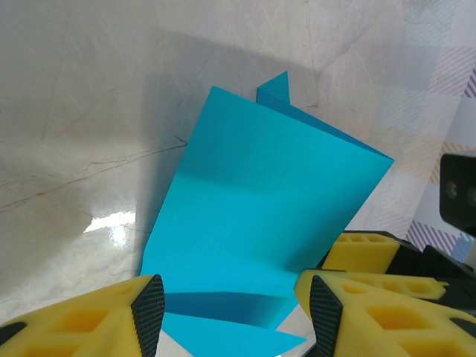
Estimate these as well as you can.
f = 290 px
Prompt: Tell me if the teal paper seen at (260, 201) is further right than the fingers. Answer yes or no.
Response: Yes.

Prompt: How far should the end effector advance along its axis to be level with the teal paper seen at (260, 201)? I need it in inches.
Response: 1.5 in.

